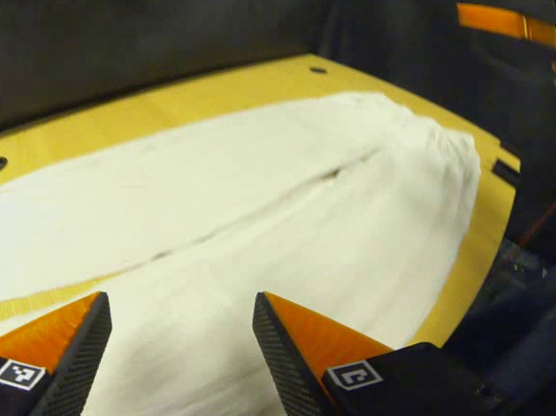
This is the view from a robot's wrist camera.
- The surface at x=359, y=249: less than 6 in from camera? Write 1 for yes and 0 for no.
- 0
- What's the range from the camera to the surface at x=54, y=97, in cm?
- 38.2 cm
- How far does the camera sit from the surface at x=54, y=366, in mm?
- 67 mm
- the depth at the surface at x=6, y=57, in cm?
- 27.1 cm
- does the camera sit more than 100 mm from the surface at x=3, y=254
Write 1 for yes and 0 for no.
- 1
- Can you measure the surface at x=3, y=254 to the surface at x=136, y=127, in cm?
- 28.8 cm
